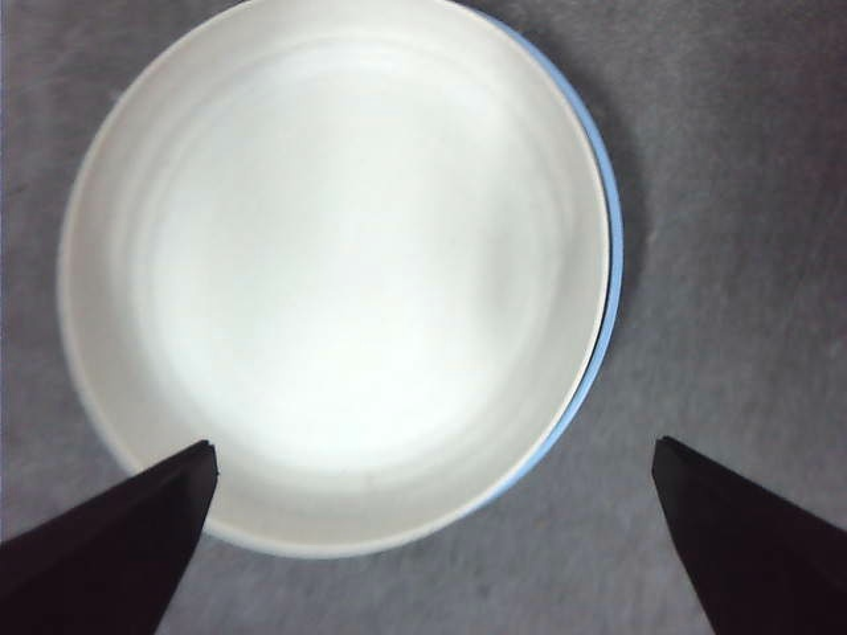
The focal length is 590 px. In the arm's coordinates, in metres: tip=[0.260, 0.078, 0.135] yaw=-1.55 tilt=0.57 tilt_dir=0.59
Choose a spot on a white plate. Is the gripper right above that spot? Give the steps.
White plate: pixel (339, 271)
Spot straight below the gripper: (519, 426)
Error right in the picture ≈ -0.078 m
Error up in the picture ≈ 0.059 m
Picture right, in the arm's axes = (cos(yaw), sin(yaw)) = (cos(-1.55), sin(-1.55)) = (0.021, -1.000)
Picture up, in the arm's axes = (-sin(yaw), cos(yaw)) = (1.000, 0.021)
Move = error right × picture right + error up × picture up = -0.078 × (0.021, -1.000) + 0.059 × (1.000, 0.021) = (0.057, 0.079) m
Goal = tip + move = (0.260, 0.078) + (0.057, 0.079) = (0.317, 0.157) m
Length of the move = √(0.057² + 0.079²) = 0.097 m
Lined up (within 0.02 m)? 0.097 ≥ 0.02, so no
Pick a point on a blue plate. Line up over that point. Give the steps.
Blue plate: pixel (617, 266)
Spot straight below the gripper: (519, 426)
Error right in the picture ≈ 0.033 m
Error up in the picture ≈ 0.054 m
Picture right, in the arm's axes = (cos(yaw), sin(yaw)) = (cos(-1.55), sin(-1.55)) = (0.021, -1.000)
Picture up, in the arm's axes = (-sin(yaw), cos(yaw)) = (1.000, 0.021)
Move = error right × picture right + error up × picture up = 0.033 × (0.021, -1.000) + 0.054 × (1.000, 0.021) = (0.055, -0.032) m
Goal = tip + move = (0.260, 0.078) + (0.055, -0.032) = (0.315, 0.046) m
Length of the move = √(0.055² + (-0.032)²) = 0.064 m
Lined up to begin with (within 0.02 m)? 0.064 ≥ 0.02, so no
